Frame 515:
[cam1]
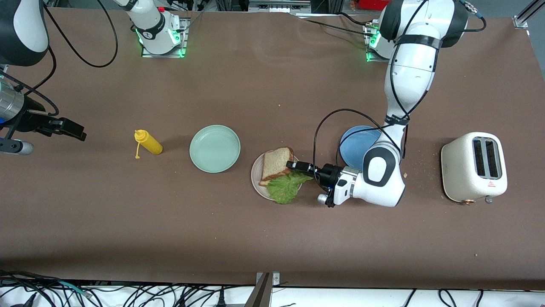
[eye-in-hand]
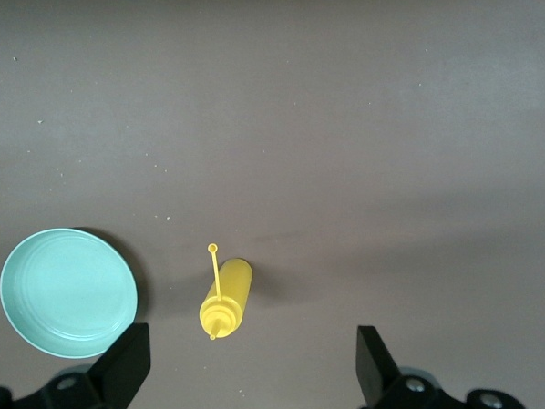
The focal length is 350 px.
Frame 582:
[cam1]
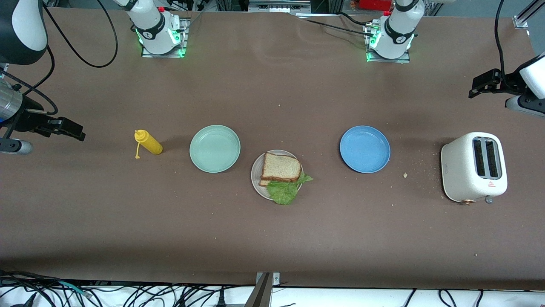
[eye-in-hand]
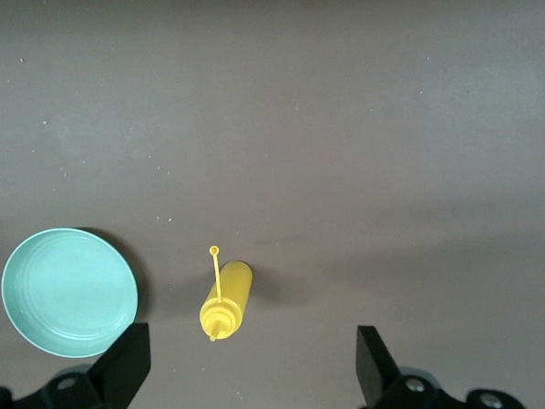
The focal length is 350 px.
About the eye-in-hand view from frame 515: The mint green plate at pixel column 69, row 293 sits 21 inches from the camera.
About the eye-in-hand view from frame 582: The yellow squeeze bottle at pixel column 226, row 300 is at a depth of 15 inches.
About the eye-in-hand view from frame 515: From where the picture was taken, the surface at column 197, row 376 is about 22 inches away.
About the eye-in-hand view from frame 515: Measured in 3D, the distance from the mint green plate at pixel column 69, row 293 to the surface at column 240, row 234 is 11 inches.
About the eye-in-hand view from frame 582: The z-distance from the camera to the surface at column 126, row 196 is 20 inches.
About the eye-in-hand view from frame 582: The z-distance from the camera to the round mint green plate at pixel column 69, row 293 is 21 inches.
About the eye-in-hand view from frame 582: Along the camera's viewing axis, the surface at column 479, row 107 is 19 inches out.
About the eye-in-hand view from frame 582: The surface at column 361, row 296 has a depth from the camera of 21 inches.
